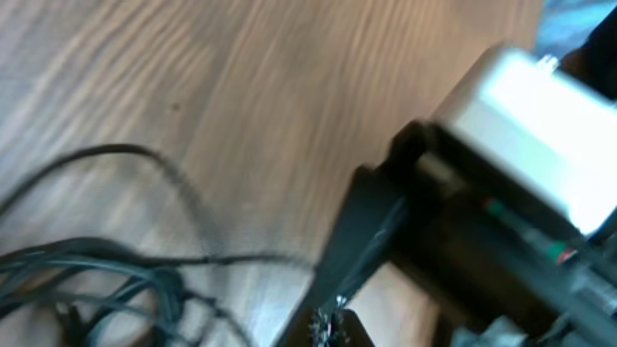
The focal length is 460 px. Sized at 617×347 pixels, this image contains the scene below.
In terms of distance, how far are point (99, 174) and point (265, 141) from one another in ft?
0.365

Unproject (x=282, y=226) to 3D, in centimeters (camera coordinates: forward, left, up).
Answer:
(33.0, 1.8, -3.8)

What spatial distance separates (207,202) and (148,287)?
0.062 m

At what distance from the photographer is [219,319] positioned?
0.296 m

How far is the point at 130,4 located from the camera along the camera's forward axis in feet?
0.903

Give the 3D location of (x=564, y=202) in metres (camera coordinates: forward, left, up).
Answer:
(0.092, -0.053, -0.006)

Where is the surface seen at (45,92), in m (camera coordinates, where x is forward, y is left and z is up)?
(0.246, 0.137, 0.043)

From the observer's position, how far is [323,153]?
358 mm

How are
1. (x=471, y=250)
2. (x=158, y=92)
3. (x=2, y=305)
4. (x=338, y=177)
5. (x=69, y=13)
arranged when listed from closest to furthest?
(x=471, y=250) → (x=2, y=305) → (x=69, y=13) → (x=158, y=92) → (x=338, y=177)

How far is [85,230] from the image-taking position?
0.253 metres

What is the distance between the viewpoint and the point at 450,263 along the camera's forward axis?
160mm

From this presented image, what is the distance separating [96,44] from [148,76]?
0.032 metres

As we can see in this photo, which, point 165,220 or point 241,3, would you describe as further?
point 241,3

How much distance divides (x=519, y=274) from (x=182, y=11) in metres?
0.253

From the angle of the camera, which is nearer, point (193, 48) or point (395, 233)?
point (395, 233)

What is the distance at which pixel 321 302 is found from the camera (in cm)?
14.7

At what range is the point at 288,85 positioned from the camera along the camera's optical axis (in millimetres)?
342

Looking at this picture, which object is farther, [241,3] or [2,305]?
[241,3]

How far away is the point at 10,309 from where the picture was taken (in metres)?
0.230

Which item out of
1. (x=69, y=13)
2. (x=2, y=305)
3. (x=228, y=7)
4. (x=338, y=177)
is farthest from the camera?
(x=338, y=177)

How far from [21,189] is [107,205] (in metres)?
0.041

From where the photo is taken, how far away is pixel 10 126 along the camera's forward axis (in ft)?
0.773

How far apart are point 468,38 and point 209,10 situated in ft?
1.018
